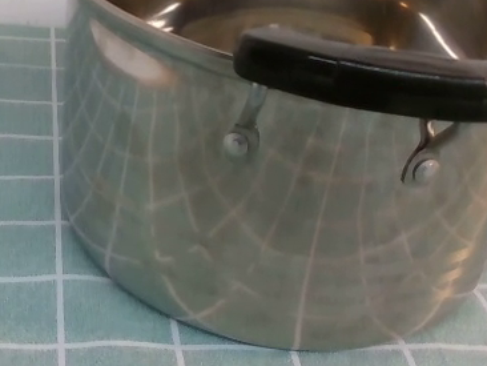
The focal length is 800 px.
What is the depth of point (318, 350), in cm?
26.1
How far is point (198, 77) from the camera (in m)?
0.205
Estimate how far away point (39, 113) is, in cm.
36.3
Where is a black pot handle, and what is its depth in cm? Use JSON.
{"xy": [369, 79], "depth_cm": 15.8}
